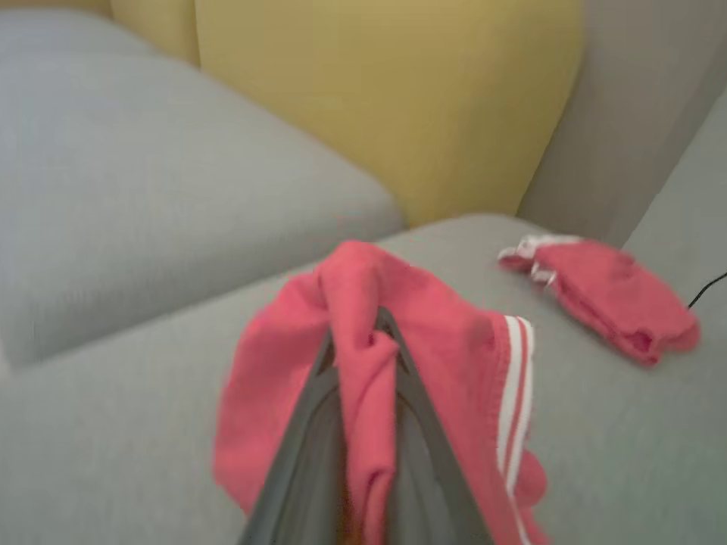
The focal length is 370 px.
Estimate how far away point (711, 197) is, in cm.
62.8
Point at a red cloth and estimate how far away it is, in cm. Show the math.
Position in the image: (608, 290)
Opposite edges: (534, 237), (689, 349)
Size in the image = sqrt((689 - 534)^2 + (349 - 237)^2) = 191 px
True size: about 19.4 cm
Depth = focal length * true size / size in the image = 370 * 19.4 / 191 = 37.6 cm
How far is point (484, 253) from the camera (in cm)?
45.7
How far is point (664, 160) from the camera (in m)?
0.649
